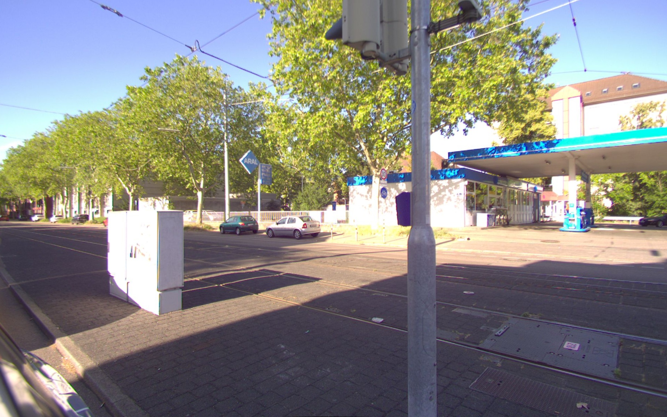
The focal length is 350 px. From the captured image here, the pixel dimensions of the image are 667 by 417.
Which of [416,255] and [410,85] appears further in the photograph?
[416,255]

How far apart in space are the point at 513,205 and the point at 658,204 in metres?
18.1

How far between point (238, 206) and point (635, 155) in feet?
150

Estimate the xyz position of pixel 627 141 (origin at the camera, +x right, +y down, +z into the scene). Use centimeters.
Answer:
(1486, -315, 1722)

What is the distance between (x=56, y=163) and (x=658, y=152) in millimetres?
69058

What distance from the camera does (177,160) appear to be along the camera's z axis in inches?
1407

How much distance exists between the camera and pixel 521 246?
14.7 meters

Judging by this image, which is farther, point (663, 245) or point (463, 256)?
point (663, 245)

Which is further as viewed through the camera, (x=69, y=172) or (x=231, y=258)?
(x=69, y=172)

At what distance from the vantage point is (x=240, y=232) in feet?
83.9

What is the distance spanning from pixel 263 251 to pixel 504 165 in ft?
66.9

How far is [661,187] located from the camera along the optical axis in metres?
36.5

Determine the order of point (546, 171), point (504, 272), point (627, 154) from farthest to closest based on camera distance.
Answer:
point (546, 171) → point (627, 154) → point (504, 272)

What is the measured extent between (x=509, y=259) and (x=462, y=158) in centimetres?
1312

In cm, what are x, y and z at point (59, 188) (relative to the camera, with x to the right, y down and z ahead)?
(-4627, -323, 5967)

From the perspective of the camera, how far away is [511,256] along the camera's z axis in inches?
465

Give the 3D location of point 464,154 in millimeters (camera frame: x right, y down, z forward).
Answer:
(8855, -3348, 22501)

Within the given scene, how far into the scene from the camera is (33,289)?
651 cm

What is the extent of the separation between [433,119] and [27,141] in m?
87.6

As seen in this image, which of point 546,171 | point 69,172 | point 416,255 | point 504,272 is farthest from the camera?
point 69,172

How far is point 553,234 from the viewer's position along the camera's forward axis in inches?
738

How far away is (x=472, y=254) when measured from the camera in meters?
12.5

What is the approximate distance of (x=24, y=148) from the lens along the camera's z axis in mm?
61948
